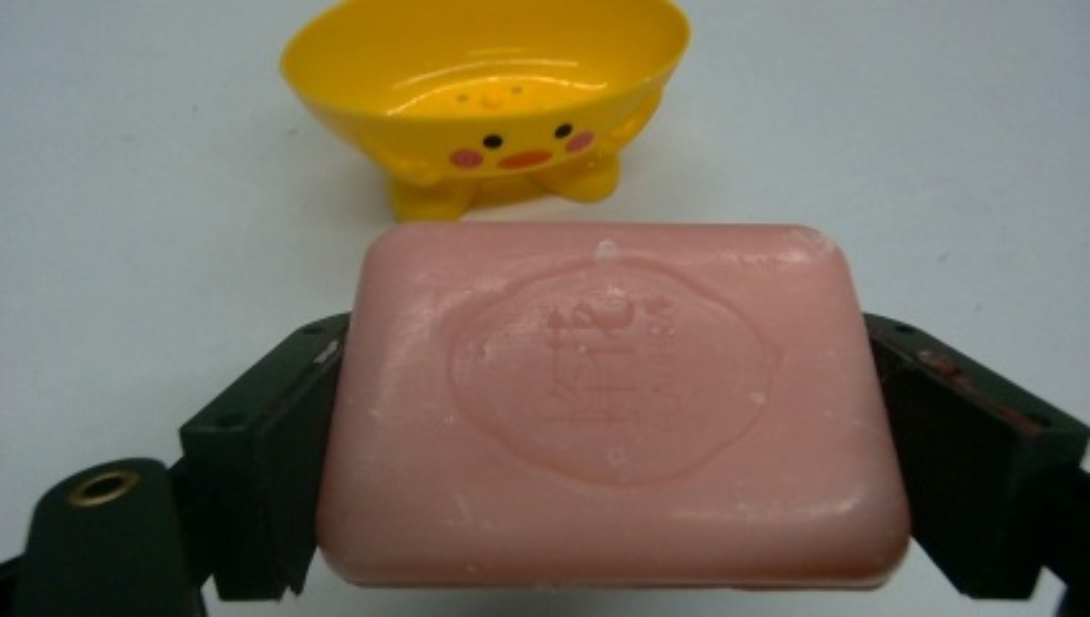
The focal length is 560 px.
Operator: Does the width of the pink soap bar at (610, 428) exceed 0.82 inches? True or false?
Robot: true
